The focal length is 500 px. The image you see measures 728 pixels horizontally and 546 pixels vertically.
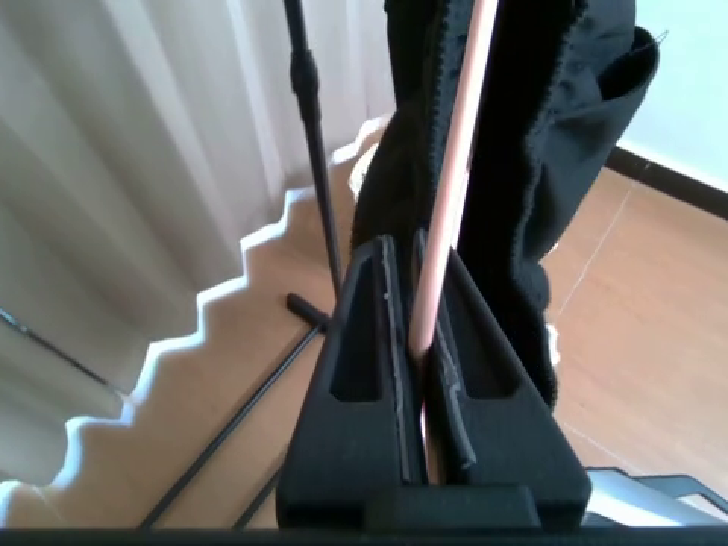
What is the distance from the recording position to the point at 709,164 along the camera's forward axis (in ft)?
4.572

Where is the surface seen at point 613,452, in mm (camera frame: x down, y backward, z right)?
(411, -1119, 569)

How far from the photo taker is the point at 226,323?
1.367 metres

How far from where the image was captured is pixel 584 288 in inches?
53.55

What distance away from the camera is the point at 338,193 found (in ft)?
5.180

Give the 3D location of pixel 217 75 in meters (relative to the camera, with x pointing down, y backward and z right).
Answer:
(-0.423, -1.049, -0.314)

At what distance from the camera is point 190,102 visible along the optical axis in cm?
103.8

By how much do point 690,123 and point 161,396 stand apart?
1599mm

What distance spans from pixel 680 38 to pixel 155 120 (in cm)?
126.0

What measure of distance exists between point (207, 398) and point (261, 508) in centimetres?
31.2

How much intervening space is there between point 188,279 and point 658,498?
1.180 meters

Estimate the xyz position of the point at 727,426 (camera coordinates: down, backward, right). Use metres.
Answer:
(0.357, -1.129, 0.840)

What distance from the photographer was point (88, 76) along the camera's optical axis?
84.2 centimetres

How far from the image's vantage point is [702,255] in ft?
4.558

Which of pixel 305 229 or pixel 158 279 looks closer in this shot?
pixel 158 279

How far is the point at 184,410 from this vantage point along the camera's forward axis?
1.235 meters

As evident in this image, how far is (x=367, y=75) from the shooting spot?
151.0 cm

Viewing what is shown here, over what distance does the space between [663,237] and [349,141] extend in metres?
1.001

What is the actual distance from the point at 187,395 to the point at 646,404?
1133 millimetres

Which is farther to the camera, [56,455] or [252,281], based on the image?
[252,281]
